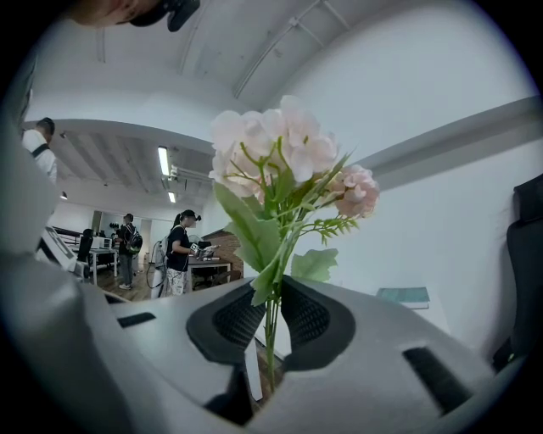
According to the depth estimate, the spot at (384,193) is 58 centimetres from the camera.
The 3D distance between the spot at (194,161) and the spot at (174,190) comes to 158 centimetres.
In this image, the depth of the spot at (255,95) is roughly 149 centimetres.
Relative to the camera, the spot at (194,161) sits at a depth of 294 centimetres.
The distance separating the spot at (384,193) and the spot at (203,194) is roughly 549 centimetres.
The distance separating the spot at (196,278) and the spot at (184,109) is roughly 334 centimetres.
